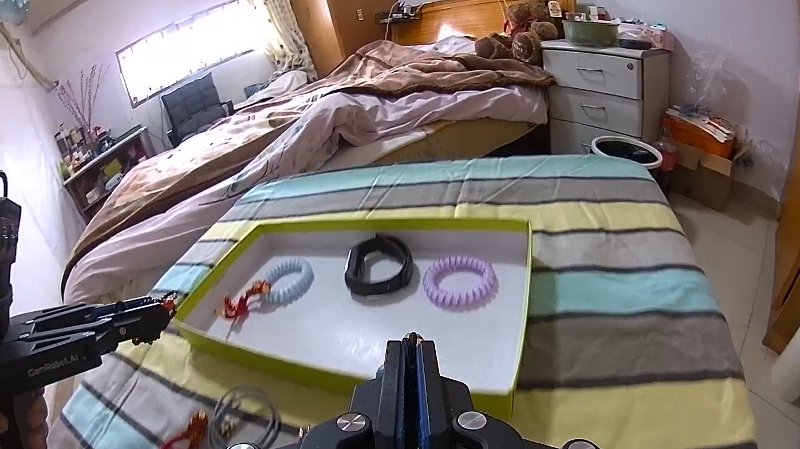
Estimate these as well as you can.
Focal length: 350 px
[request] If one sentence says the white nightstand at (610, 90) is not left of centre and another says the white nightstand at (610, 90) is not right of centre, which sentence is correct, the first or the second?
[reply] the first
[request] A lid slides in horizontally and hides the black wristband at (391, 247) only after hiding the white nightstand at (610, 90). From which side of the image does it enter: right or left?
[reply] right
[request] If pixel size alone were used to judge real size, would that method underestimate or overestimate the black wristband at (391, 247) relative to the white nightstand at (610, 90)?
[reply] overestimate
